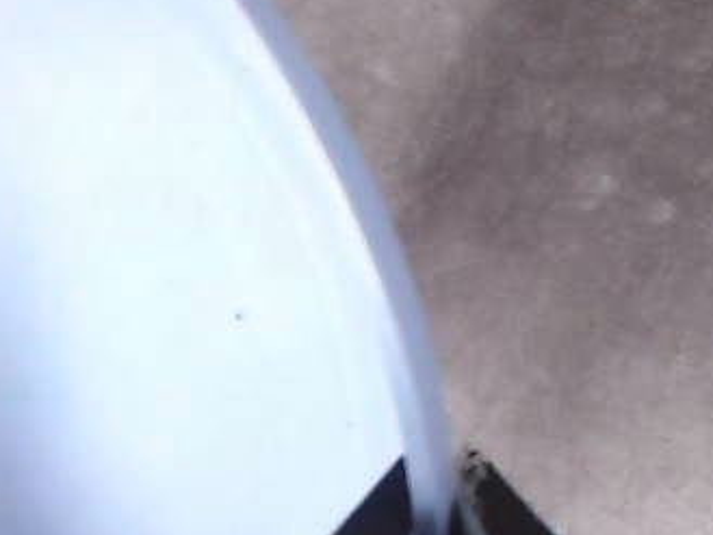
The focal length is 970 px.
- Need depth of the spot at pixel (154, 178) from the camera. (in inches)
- Roughly 6.3 inches.
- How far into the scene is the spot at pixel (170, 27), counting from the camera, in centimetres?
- The camera is 14.4 centimetres from the spot at pixel (170, 27).
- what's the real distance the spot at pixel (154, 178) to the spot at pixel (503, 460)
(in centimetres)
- It comes to 24.9 centimetres.
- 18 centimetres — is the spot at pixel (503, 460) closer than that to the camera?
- No
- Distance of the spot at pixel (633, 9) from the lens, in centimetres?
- Estimated at 35.7 centimetres.
